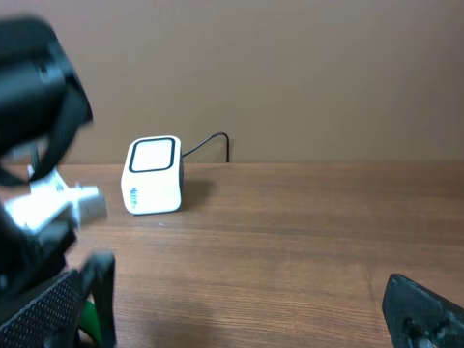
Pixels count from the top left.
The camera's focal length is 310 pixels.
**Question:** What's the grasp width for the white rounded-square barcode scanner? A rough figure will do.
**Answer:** approx. 94mm

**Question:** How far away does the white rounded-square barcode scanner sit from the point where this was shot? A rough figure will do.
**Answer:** approx. 482mm

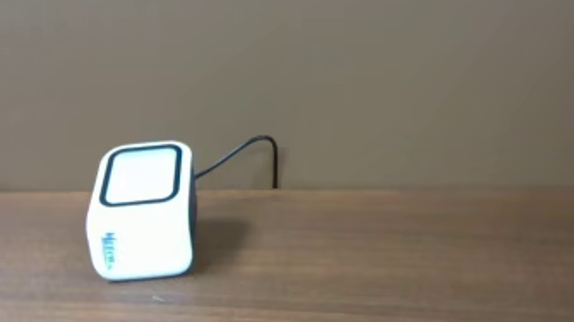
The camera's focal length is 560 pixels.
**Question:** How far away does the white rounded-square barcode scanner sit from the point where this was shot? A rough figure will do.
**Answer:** approx. 484mm

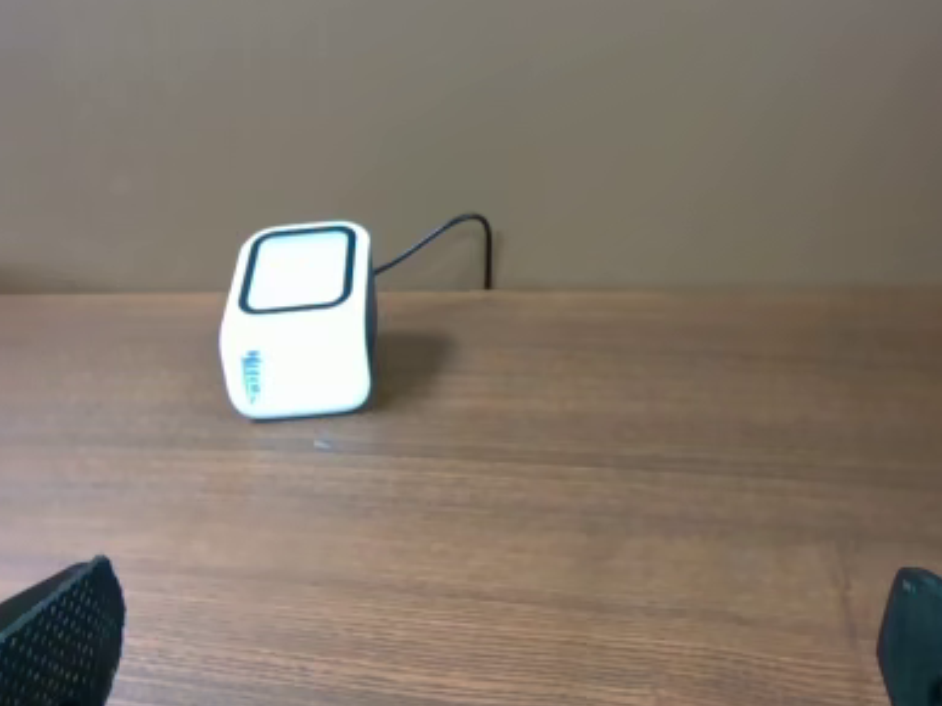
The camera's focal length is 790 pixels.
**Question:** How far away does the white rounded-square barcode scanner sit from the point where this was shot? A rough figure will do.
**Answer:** approx. 483mm

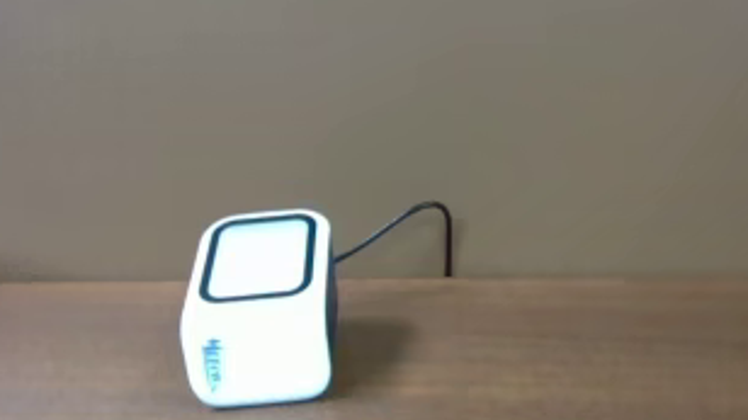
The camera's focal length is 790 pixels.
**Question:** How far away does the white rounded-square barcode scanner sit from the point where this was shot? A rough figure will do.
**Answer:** approx. 482mm

